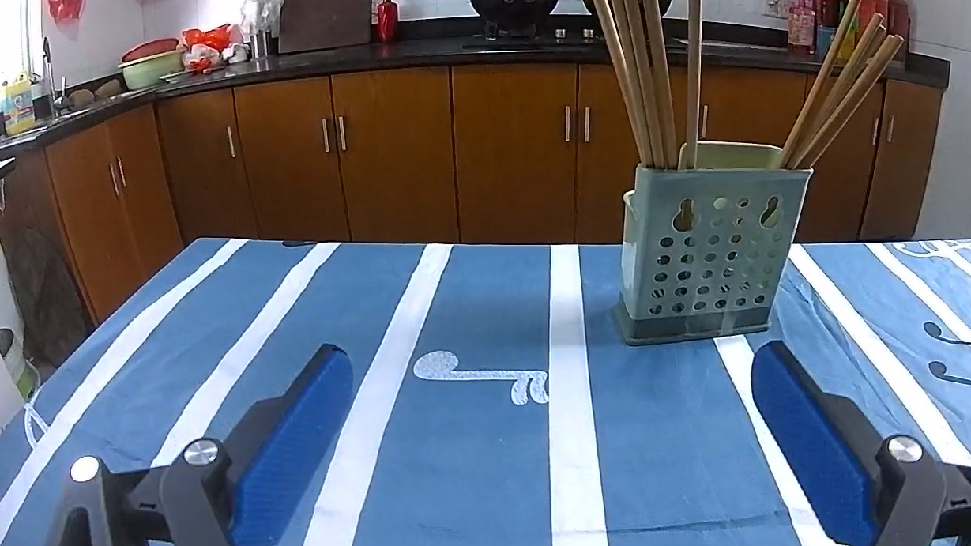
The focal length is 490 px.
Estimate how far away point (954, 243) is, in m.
0.52
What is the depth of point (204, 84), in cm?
129.5
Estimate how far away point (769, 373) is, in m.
0.10
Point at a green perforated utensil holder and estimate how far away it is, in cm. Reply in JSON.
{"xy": [706, 239], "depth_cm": 33.3}
